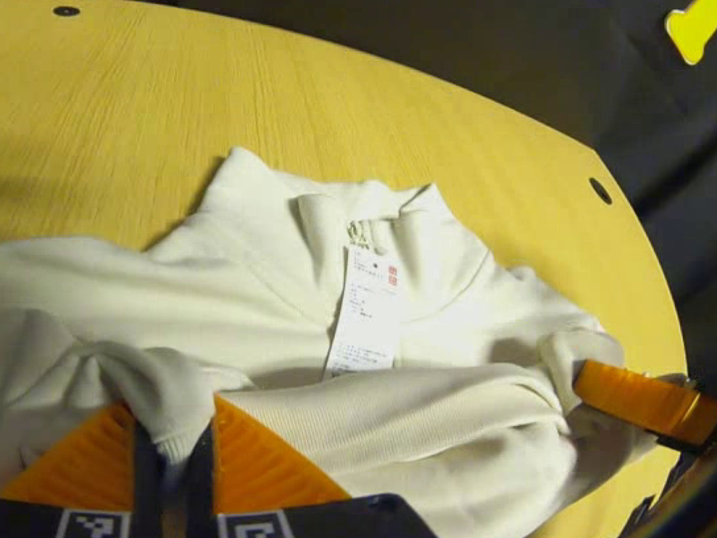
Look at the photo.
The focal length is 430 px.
Q1. Which is closer to the camera if you compare the wooden table at (x=48, y=115) and pixel (x=315, y=413)?
A1. Pixel (x=315, y=413)

Q2. In terms of distance to the camera, which is greater: the white paper tag at (x=367, y=314) or pixel (x=79, y=493)?
A2. The white paper tag at (x=367, y=314)

Q3. Which one is closer to the lens, pixel (x=269, y=368) or pixel (x=377, y=201), in this image?
A3. Pixel (x=269, y=368)

Q4. Estimate the distance that separates the wooden table at (x=48, y=115) and the white paper tag at (x=367, y=314). No need to be exact.
A4. 9 inches

